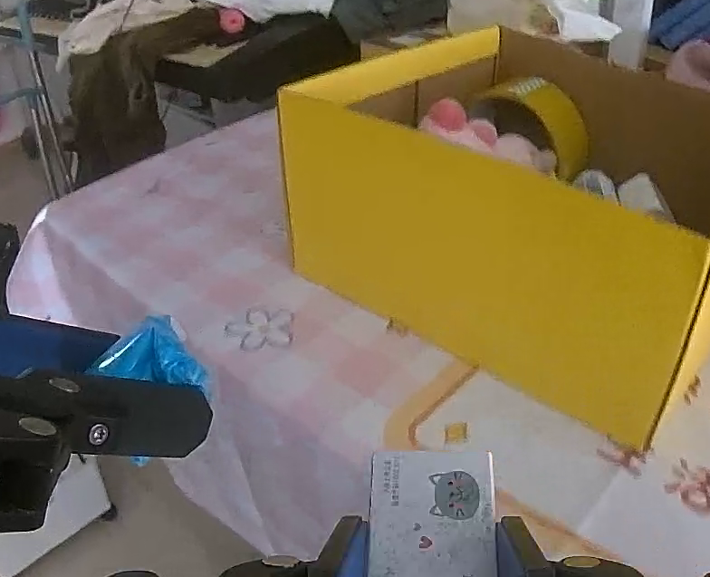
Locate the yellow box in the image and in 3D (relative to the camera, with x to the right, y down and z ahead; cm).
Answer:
[503,275], at (6.6, -0.6, 29.8)

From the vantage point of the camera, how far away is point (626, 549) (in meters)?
0.248

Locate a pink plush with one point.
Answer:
(464, 123)

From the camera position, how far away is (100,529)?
42.39 inches

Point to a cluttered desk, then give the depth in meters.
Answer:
[233,5], 0.838 meters

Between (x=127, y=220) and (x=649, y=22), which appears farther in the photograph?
(x=649, y=22)

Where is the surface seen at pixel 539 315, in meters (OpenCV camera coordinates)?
(0.082, 0.011, 0.294)

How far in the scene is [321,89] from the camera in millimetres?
366

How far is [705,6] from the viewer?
67.1 cm

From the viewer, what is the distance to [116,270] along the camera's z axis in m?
0.431

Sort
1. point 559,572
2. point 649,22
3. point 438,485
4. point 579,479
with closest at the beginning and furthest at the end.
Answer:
point 559,572
point 438,485
point 579,479
point 649,22

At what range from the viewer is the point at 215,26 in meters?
0.838

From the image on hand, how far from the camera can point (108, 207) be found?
0.502 meters

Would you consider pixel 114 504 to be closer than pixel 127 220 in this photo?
No

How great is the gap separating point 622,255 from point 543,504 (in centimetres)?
11.1

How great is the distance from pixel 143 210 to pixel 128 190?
1.77 inches

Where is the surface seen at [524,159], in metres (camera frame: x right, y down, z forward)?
(0.104, -0.082, 0.410)

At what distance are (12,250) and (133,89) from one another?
2.290 feet

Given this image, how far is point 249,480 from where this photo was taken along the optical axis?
380 millimetres

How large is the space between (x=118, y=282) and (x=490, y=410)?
9.87 inches
